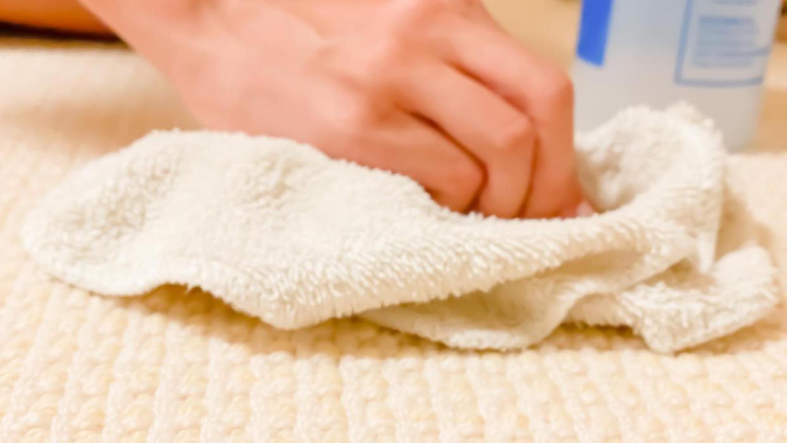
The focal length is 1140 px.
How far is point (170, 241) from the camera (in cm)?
38.3
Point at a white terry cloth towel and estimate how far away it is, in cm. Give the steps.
Pixel: (413, 243)
Edges: (28, 221), (766, 254)
Apparent size = √((766 - 28)² + (254 - 221)²) = 739 px
Real size ≈ 25.0 cm
Distance from the camera = focal length × real size / apparent size = 1140 × 25.0 / 739 = 38.6 cm
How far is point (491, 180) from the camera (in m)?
0.403
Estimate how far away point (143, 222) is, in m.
0.411
